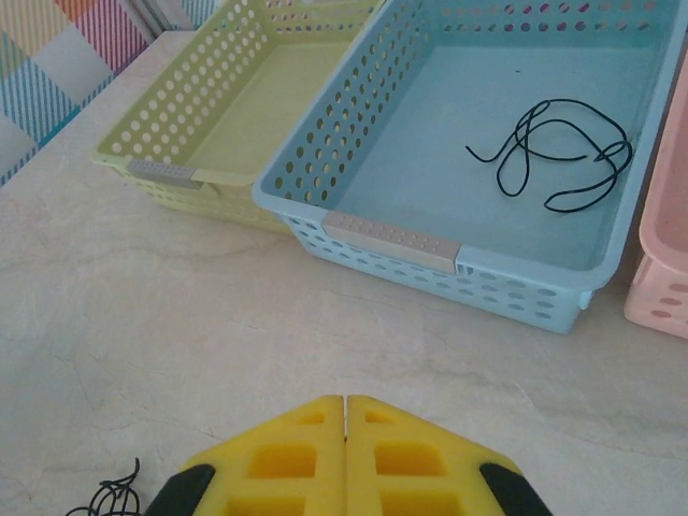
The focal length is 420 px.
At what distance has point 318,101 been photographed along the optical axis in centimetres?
30.7

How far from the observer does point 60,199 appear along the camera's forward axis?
1.691 feet

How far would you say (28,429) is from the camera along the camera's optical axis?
0.336 m

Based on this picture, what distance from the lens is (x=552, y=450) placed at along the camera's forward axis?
21.8 cm

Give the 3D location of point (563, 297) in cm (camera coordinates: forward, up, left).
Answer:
(20.5, -1.8, -11.0)

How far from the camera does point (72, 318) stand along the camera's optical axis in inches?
15.39

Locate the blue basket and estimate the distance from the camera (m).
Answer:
(392, 242), 0.218 m

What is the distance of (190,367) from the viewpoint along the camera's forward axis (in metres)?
0.320

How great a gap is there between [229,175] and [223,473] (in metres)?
0.257

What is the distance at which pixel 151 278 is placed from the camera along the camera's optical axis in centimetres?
38.6

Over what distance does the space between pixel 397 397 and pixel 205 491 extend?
215 millimetres

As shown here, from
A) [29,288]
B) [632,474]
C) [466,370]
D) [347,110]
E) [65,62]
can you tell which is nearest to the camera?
[632,474]

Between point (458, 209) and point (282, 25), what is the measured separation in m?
0.354

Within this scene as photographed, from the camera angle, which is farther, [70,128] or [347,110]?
[70,128]

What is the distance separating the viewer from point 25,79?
24.50 inches

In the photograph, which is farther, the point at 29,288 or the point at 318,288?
the point at 29,288

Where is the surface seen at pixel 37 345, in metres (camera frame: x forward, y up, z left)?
(0.386, -0.080, 0.279)

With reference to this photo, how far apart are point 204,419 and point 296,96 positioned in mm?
344
